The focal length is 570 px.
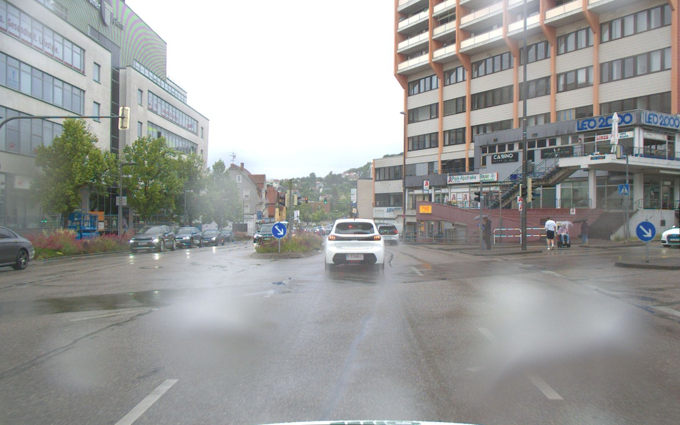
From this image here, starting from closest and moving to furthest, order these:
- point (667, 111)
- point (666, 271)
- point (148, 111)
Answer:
point (666, 271) → point (667, 111) → point (148, 111)

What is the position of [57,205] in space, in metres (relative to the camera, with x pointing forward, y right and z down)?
(39.59, -19.91, -0.25)

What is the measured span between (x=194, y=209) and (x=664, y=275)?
215ft

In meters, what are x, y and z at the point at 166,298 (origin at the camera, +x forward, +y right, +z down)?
(10.79, -3.38, 1.61)

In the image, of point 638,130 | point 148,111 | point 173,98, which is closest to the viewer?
point 638,130

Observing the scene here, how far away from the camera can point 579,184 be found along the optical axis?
177 ft

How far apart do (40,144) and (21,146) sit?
229 centimetres

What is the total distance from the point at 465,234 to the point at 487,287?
36402mm

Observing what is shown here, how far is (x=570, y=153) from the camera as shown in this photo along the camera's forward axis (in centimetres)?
4390

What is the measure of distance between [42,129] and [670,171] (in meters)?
49.7

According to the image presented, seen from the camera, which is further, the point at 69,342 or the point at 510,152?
the point at 510,152

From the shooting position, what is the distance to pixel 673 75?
162 feet

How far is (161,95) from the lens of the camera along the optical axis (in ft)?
239

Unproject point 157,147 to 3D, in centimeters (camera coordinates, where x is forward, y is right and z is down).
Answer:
(5899, -1938, -603)

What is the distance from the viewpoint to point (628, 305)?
9852 millimetres

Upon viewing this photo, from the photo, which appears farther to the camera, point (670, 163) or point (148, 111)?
point (148, 111)

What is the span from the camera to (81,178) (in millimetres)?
39285

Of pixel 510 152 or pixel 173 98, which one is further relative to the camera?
pixel 173 98

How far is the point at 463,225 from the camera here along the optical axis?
48357 mm

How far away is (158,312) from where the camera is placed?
30.5 feet

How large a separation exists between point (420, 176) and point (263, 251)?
48506mm

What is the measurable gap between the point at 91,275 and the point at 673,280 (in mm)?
15235

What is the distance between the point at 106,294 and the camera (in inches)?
450
